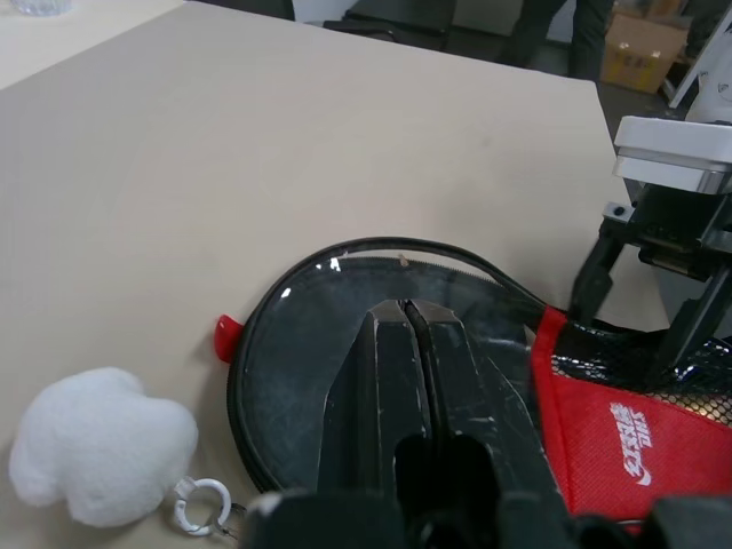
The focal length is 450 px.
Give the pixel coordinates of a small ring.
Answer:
(200,503)

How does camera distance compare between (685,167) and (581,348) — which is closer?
(685,167)

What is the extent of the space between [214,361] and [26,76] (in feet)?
1.34

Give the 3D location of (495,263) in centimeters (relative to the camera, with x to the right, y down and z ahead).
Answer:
(9.1, -1.0, 31.5)

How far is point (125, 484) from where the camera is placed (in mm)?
160

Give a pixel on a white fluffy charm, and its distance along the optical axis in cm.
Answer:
(101,447), 15.7 cm

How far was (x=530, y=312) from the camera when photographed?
0.858 feet

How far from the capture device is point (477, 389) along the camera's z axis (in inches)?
2.61

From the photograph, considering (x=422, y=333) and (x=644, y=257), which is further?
(x=644, y=257)

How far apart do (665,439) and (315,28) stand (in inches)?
25.23

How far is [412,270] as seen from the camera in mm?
268

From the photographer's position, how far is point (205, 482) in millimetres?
183

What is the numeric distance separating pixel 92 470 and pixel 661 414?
0.24 meters

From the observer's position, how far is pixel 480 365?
0.07 meters

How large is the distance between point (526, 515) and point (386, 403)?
22 mm

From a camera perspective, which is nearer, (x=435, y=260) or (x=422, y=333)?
(x=422, y=333)

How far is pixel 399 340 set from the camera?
0.07 meters

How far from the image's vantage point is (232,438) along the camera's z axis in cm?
20.1

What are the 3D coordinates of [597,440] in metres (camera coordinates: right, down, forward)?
(0.104, 0.073, 0.200)
